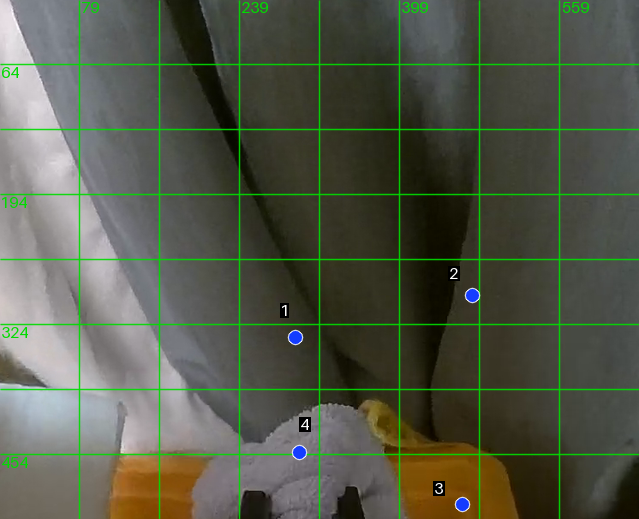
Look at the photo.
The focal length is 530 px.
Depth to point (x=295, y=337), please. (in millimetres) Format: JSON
{"value_mm": 278}

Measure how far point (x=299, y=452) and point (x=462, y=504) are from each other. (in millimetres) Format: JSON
{"value_mm": 146}

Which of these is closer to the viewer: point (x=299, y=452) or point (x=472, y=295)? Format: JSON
{"value": "point (x=299, y=452)"}

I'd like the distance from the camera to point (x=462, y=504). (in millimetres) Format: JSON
{"value_mm": 221}

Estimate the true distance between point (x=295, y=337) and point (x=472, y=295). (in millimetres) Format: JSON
{"value_mm": 100}

